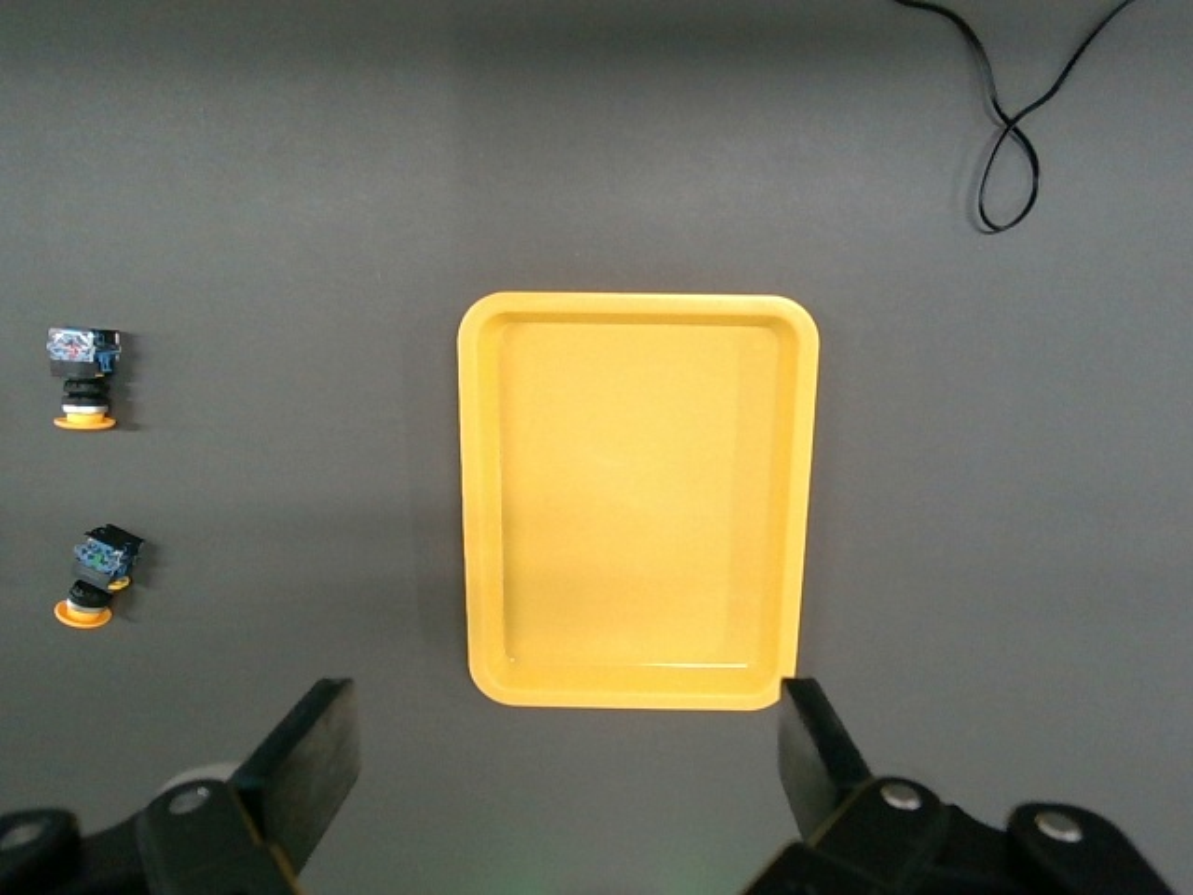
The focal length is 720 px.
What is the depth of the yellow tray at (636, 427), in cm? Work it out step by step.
Actual size: about 33.0 cm
Edges: (638, 295), (638, 707)
Size in the image = 707 - 295 = 412 px
Depth = focal length * actual size / size in the image = 720 * 33.0 / 412 = 57.7 cm
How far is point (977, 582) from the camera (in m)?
0.586
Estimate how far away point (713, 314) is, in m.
0.526
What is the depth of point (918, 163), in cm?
52.1
